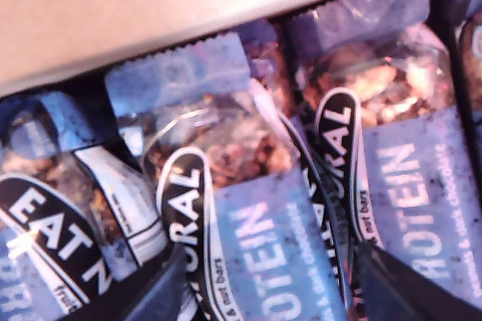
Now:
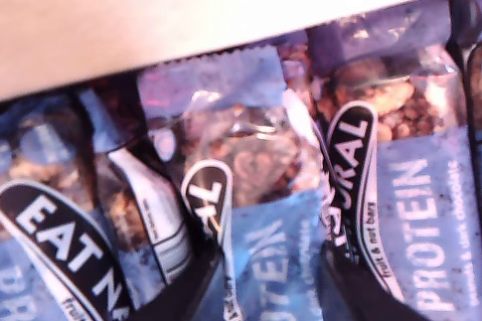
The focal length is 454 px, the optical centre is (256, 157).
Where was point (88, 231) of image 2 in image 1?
moved
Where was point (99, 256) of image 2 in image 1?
moved
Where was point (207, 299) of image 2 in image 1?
on the gripper
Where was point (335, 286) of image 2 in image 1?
on the gripper
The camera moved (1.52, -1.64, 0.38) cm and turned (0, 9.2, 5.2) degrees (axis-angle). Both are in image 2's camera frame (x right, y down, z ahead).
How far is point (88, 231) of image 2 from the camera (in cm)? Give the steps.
Same point in image 1: it moved, so can't triangulate
Depth: about 10.8 cm
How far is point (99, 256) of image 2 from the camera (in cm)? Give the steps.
Same point in image 1: it moved, so can't triangulate
Depth: about 11.0 cm
